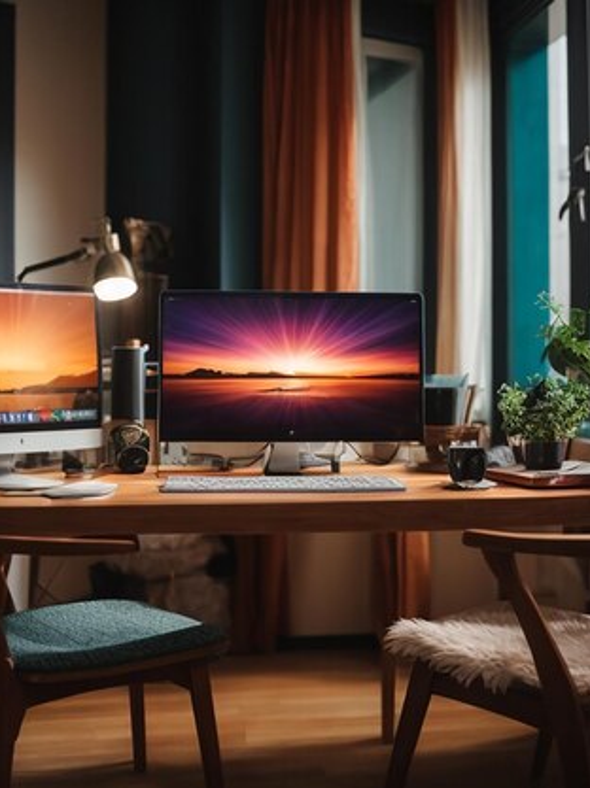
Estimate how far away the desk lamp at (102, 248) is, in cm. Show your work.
Opposite edges: (16, 282), (112, 224)
Actual span ~ 29.4 cm
Span in pixels = sqrt((112 - 16)**2 + (282 - 224)**2) = 112 px
Focal length ~ 940 px
Distance = focal length * actual span / span in pixels = 940 * 29.4 / 112 = 246.8 cm
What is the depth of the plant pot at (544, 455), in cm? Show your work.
Opposite edges: (520, 450), (567, 450)
Actual span ~ 10.6 cm
Span in pixels = 567 - 520 = 47 px
Distance = focal length * actual span / span in pixels = 940 * 10.6 / 47 = 212.0 cm
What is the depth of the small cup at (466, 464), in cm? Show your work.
Opposite edges: (466, 441), (466, 487)
Actual span ~ 10.1 cm
Span in pixels = 487 - 441 = 46 px
Distance = focal length * actual span / span in pixels = 940 * 10.1 / 46 = 206.4 cm
